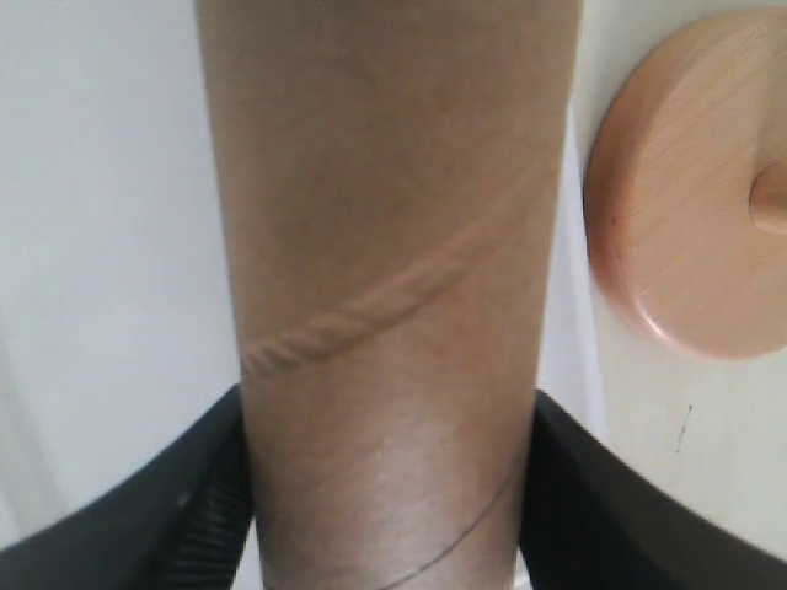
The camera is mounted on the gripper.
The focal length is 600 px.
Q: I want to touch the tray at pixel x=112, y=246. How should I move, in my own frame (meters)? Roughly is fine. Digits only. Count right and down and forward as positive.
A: [-0.08, -0.02, 0.07]
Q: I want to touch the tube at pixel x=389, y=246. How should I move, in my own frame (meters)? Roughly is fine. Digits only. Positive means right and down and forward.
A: [0.00, -0.05, -0.03]
